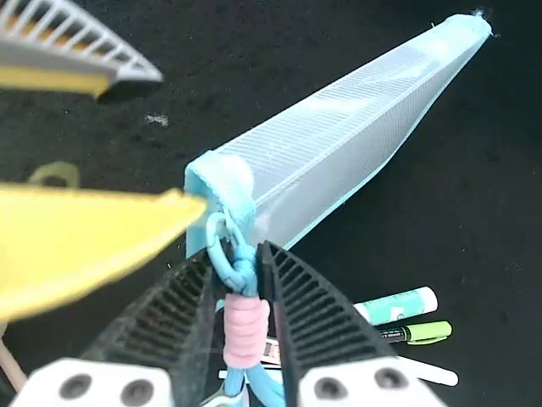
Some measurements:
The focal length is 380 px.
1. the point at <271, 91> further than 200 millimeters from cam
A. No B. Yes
B. Yes
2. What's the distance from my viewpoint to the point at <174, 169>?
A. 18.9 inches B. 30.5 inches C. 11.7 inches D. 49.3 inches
C. 11.7 inches
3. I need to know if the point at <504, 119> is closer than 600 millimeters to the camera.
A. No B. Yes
B. Yes
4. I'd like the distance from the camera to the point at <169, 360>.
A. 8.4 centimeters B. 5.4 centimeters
A. 8.4 centimeters
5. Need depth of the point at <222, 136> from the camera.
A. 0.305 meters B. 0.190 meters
A. 0.305 meters
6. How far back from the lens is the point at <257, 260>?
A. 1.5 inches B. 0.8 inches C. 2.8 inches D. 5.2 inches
D. 5.2 inches
